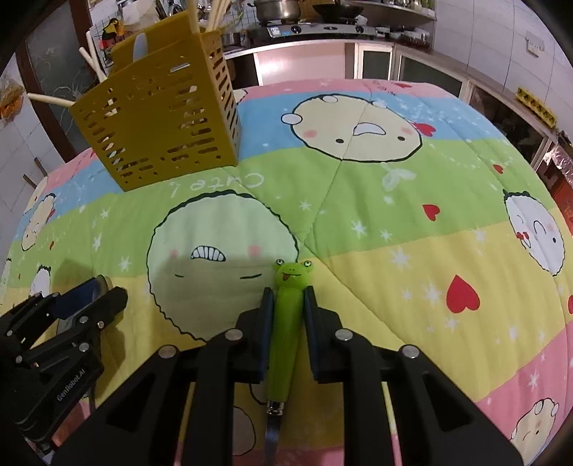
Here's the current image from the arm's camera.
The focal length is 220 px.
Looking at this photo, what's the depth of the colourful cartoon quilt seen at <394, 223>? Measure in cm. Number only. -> 13.7
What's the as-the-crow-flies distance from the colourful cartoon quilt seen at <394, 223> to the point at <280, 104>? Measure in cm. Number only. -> 21.0
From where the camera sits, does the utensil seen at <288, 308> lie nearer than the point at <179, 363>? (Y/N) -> N.
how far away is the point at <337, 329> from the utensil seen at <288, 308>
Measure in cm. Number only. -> 3.6
